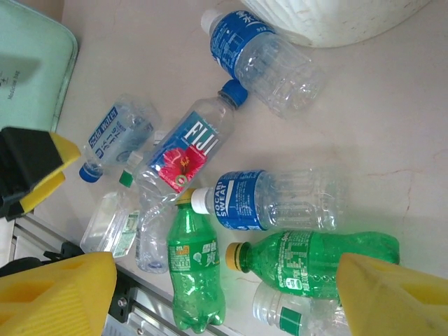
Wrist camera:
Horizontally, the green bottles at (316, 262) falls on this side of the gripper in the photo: right
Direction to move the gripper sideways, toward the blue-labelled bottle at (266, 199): right.
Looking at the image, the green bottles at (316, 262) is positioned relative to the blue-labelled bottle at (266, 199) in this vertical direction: down.
